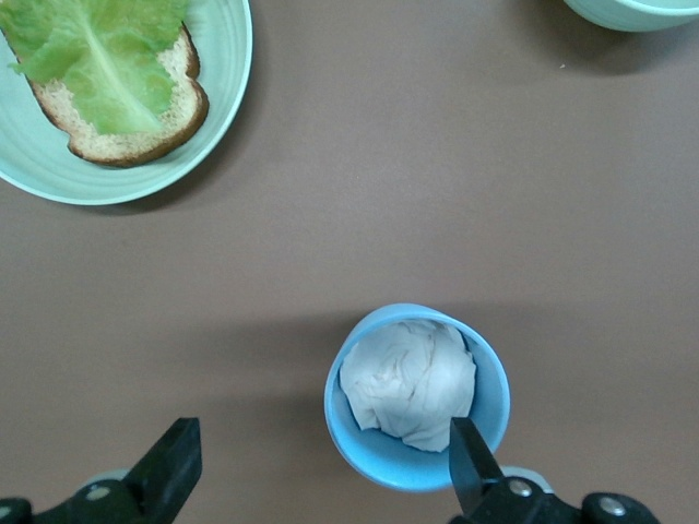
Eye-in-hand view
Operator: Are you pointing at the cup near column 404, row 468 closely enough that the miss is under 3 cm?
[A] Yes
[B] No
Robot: B
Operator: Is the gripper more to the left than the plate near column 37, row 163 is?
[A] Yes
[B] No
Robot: B
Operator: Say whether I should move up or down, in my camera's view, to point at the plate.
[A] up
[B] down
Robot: A
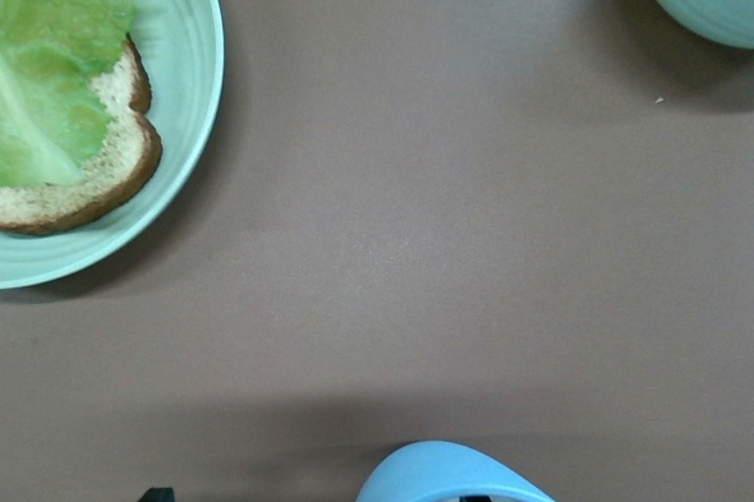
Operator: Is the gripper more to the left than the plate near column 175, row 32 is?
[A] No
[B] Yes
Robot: A
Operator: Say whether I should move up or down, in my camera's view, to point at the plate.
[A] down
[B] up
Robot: B
